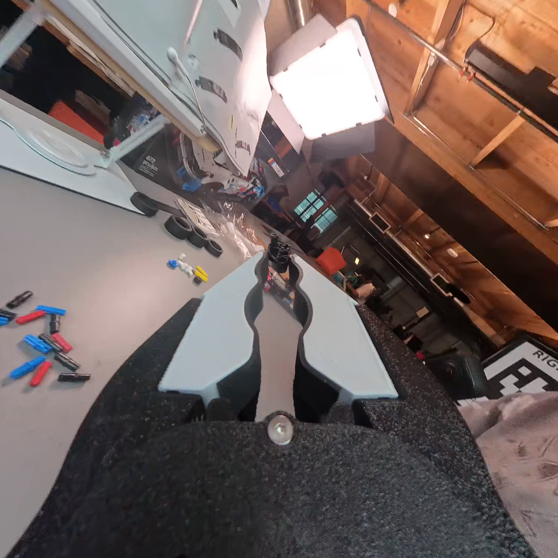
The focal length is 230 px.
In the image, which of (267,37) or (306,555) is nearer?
(306,555)

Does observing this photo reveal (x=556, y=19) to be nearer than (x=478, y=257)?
Yes

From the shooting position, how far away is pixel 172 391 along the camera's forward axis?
0.06 metres

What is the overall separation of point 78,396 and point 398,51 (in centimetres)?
468.3

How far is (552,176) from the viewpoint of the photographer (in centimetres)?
282.7

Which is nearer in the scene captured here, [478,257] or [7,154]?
[7,154]

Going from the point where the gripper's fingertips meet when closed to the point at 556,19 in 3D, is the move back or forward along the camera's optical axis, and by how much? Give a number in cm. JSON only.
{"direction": "forward", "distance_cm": 173.3}

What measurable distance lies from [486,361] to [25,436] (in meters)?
0.98

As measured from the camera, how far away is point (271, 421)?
0.05 meters

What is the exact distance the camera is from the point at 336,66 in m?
0.53

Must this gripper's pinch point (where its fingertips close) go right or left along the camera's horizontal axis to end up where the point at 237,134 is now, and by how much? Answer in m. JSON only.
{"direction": "left", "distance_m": 0.079}

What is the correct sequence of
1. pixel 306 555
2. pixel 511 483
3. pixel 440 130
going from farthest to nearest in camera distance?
pixel 440 130 > pixel 511 483 > pixel 306 555

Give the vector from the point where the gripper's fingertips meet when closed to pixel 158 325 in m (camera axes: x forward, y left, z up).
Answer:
(0.090, 0.125, -0.063)

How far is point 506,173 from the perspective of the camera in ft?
10.66

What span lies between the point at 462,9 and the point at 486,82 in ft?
2.36

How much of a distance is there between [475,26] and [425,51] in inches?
17.05

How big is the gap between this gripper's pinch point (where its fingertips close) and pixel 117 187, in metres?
0.37

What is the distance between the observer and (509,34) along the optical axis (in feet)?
7.14

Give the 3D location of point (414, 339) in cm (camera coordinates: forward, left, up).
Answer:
(450.2, -260.7, -117.1)

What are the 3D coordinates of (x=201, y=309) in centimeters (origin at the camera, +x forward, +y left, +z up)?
(9.1, 3.0, -1.2)

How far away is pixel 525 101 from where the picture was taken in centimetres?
206.6

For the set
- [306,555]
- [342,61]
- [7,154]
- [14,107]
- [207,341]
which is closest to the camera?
[306,555]

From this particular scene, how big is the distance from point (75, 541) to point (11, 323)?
0.18 metres

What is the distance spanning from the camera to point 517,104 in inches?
92.35

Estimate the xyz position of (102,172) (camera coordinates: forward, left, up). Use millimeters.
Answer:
(375, 282, 171)

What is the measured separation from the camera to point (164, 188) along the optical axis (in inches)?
21.89

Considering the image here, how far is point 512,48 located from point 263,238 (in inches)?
131.08
